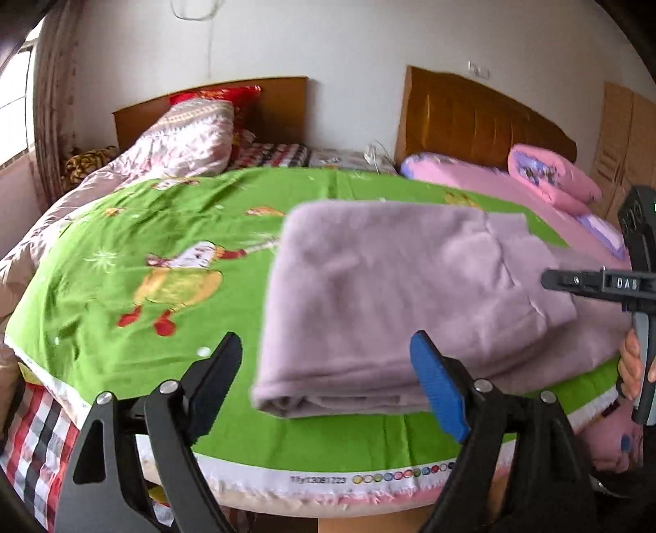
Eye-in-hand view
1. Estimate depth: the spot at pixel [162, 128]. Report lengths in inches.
40.1in.
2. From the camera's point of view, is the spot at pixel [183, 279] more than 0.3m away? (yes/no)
No.
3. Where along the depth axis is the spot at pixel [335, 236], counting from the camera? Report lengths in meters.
0.221m.
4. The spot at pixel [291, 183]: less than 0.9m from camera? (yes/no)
Yes.
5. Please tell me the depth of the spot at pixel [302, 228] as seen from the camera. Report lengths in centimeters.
22.7cm.
